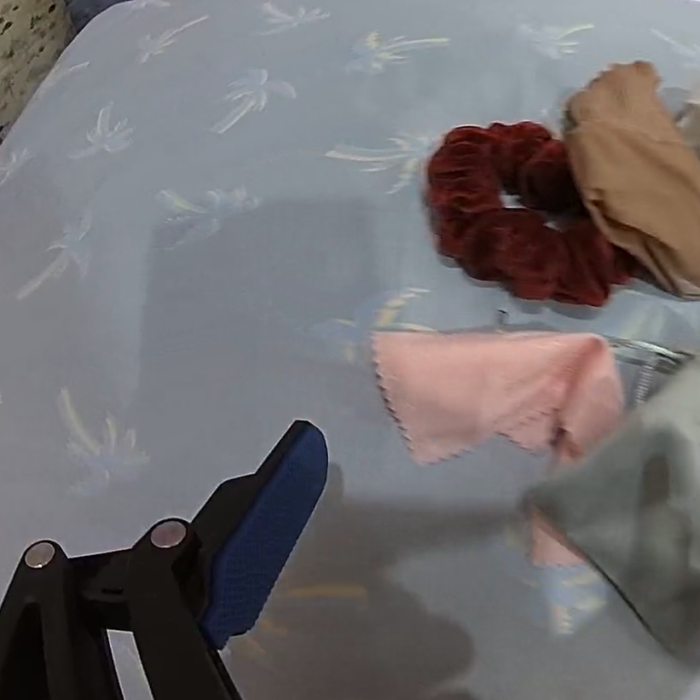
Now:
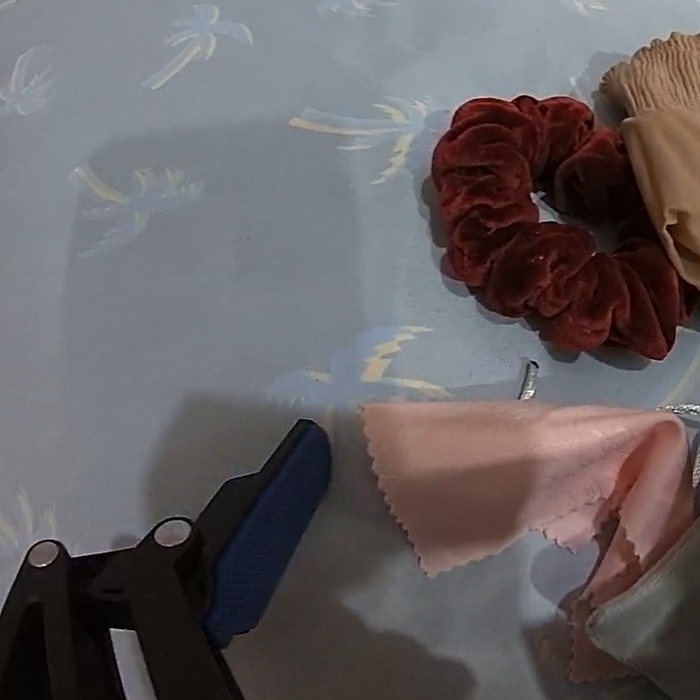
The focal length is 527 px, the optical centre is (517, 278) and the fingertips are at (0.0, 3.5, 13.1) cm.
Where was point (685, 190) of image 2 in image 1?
[603, 174]
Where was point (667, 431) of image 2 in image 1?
[593, 346]
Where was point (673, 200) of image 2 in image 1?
[592, 182]
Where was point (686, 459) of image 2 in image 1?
[614, 370]
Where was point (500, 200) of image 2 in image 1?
[473, 193]
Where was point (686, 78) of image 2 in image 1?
[622, 96]
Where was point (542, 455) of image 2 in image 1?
[496, 362]
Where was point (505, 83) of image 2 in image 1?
[486, 116]
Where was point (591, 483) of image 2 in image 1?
[544, 396]
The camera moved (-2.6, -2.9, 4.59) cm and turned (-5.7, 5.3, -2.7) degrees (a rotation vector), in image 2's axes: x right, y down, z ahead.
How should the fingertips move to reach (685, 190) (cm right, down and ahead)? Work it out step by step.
In image 1: (603, 174)
Lens distortion: small
Without the rotation = (603, 174) rotated by (5.7, -5.3, 2.7) degrees = (561, 123)
Disparity in x = 561 - 685 = -124 px
Pixels from centre = 561 - 517 = 44 px
Depth = (focal length · move right - pixels from centre · move ahead) / disparity = (527 · (-2.6) - 44 · 4.59) / (-124) = (-1370.2 - 201.96) / (-124) = -1572.16 / (-124) = 12.7 cm
Right of the camera ≈ 4.2 cm
Down from the camera ≈ -2.2 cm
Offset = (right, down, depth) - fingertips = (4.2, -2.2, 12.7) - (0.0, 3.5, 13.1) = (4.2, -5.7, -0.4) cm
Between the fingers? no
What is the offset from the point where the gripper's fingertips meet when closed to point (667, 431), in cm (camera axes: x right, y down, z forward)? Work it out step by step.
In image 1: (593, 346)
Lens distortion: small
Without the rotation = (593, 346) rotated by (5.7, -5.3, 2.7) degrees = (541, 295)
Disparity in y = 295 - 431 = -136 px
Pixels from centre = 295 - 278 = 17 px
Depth = (focal length · move down - pixels from centre · move ahead) / disparity = (527 · (-2.9) - 17 · 4.59) / (-136) = (-1528.3 - 78.03) / (-136) = -1606.33 / (-136) = 11.8 cm
Right of the camera ≈ 3.5 cm
Down from the camera ≈ 3.6 cm
Offset = (right, down, depth) - fingertips = (3.5, 3.6, 11.8) - (0.0, 3.5, 13.1) = (3.5, 0.1, -1.3) cm
Between the fingers? maybe
